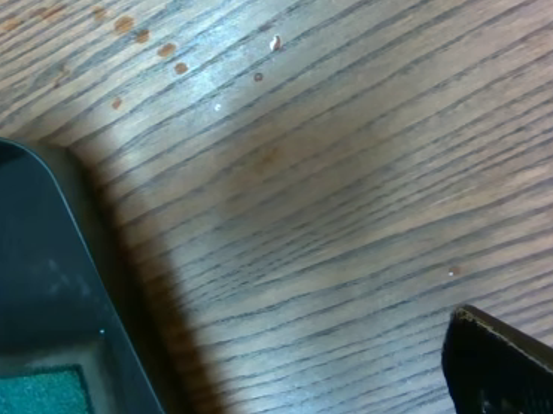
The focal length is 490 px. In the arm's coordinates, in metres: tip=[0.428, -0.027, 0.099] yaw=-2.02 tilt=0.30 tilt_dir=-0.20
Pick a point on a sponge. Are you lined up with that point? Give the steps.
Sponge: pixel (38, 398)
Going straight down, the gripper lands at: (231, 204)
Gap right in the image ≈ -0.072 m
Gap up in the image ≈ -0.071 m
Image right, in the arm's axes = (cos(yaw), sin(yaw)) = (cos(-2.02), sin(-2.02)) = (-0.434, -0.901)
Image up, in the arm's axes = (-sin(yaw), cos(yaw)) = (0.901, -0.434)
Move = gap right × image right + gap up × image up = -0.072 × (-0.434, -0.901) + (-0.071) × (0.901, -0.434) = (-0.033, 0.096) m
Target = tip + move = (0.428, -0.027) + (-0.033, 0.096) = (0.395, 0.069) m
Length of the move = √((-0.033)² + 0.096²) = 0.102 m
Lined up (within 0.02 m)? 0.102 ≥ 0.02, so no
